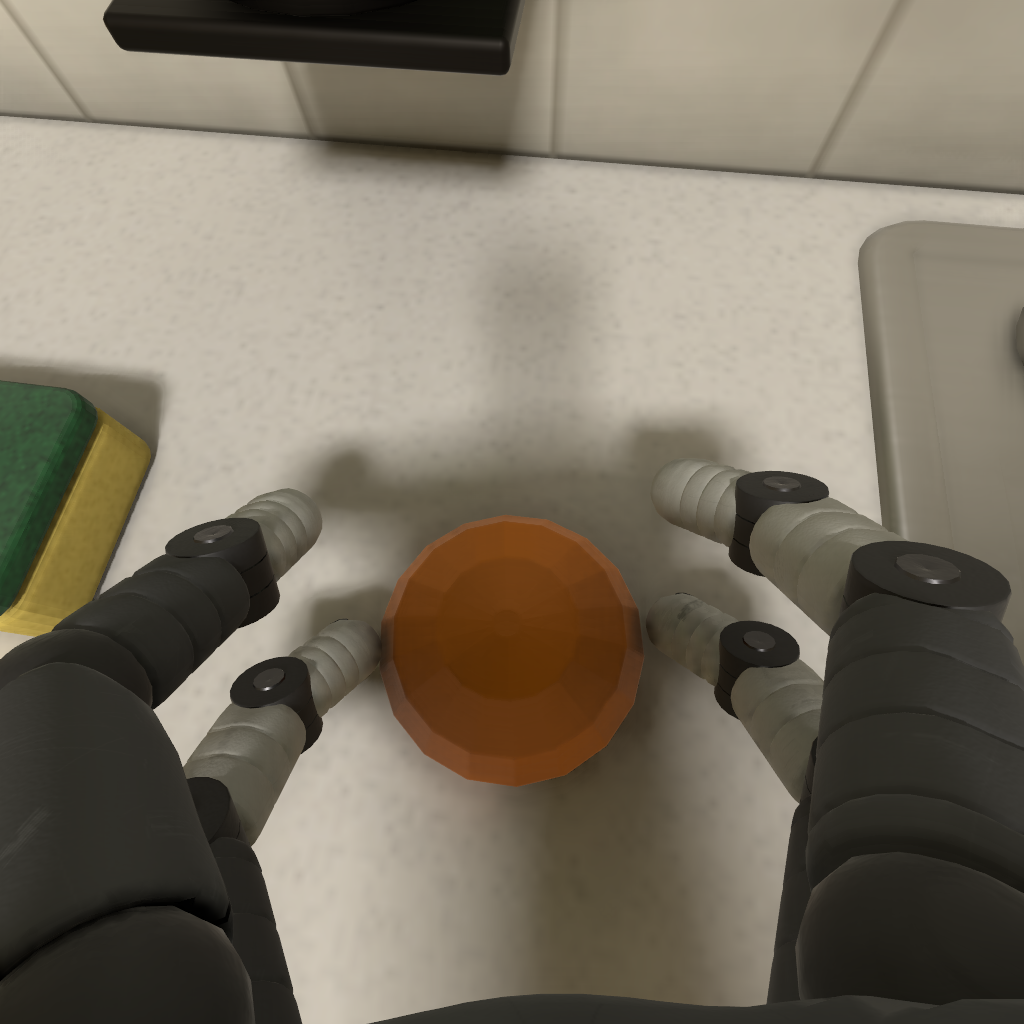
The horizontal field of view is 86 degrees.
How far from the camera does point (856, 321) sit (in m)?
0.19

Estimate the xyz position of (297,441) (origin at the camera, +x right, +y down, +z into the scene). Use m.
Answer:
(-0.070, -0.023, 0.179)

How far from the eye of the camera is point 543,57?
0.618 feet

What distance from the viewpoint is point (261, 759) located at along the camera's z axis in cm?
10.3

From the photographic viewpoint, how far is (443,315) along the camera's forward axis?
0.20 m

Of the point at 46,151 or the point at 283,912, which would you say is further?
the point at 46,151

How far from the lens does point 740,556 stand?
0.11 meters

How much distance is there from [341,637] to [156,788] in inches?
3.16

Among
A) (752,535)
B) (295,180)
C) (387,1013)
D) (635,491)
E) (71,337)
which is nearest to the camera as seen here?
(752,535)

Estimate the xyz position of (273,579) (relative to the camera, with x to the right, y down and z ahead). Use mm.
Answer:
(-47, 13, 108)

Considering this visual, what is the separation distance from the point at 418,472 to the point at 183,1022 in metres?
0.14

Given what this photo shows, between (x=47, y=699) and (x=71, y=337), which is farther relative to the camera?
(x=71, y=337)

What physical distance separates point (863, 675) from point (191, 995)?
6.5 cm

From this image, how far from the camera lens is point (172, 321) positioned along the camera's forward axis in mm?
198

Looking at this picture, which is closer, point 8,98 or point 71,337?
point 71,337

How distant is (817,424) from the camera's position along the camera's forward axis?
0.18 m

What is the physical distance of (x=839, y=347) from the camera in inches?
7.32

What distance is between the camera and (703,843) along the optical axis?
5.35 inches

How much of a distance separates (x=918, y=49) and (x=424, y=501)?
0.21 meters

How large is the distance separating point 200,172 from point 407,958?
11.05 inches

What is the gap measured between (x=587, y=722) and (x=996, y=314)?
0.644 ft

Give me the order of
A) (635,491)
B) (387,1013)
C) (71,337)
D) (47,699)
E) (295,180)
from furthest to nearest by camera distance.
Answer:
(295,180), (71,337), (635,491), (387,1013), (47,699)

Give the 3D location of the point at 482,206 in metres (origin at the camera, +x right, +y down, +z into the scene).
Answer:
(-0.011, -0.118, 0.213)
